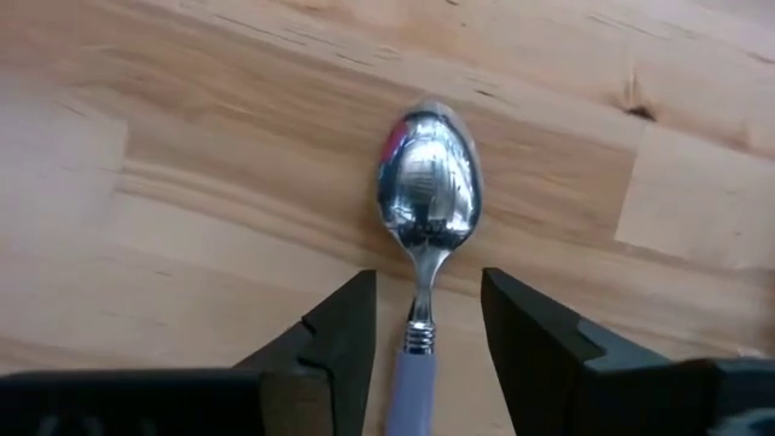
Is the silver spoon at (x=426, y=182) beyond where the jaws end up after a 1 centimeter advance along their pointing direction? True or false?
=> true
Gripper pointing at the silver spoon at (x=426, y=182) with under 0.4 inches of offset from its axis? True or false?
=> false
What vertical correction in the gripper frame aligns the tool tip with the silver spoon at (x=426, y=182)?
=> 0.9 inches up
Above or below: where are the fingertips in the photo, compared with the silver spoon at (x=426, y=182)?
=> below
